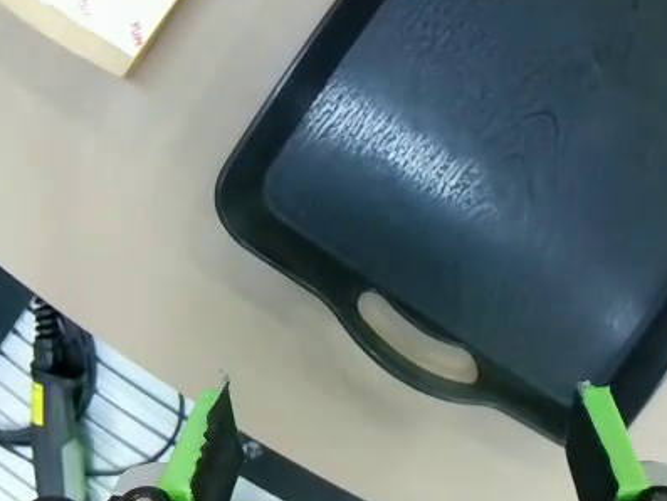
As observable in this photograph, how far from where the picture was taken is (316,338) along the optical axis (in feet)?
1.166

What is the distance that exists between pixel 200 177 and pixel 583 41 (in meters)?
0.235

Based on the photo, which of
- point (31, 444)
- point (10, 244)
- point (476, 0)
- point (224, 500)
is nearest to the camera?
point (224, 500)

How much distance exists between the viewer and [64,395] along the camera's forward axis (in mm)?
478

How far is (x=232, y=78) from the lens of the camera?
33.1 centimetres

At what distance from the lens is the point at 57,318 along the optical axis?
489 millimetres

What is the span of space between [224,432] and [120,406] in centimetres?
42.5

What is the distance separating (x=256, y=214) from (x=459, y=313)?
0.130 metres

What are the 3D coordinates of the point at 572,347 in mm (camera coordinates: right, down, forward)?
(147, 61, 355)

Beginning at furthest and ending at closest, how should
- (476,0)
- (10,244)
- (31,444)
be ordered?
(31,444)
(10,244)
(476,0)

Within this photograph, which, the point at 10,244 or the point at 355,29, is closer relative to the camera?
the point at 355,29

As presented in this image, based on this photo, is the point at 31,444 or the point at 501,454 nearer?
the point at 501,454

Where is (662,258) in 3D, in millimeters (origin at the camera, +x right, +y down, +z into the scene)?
(205, 6, 343)

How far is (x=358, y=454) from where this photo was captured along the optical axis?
36.9cm

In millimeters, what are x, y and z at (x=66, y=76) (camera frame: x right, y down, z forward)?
(-162, -102, 332)

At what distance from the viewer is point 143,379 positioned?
51.1 centimetres

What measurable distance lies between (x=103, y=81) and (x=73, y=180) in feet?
0.201

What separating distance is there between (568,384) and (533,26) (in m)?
0.221

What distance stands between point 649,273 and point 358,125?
202 millimetres

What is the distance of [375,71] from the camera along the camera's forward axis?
1.069ft

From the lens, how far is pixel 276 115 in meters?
0.316

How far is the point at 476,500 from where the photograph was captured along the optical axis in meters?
0.377

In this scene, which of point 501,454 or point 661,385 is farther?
point 501,454
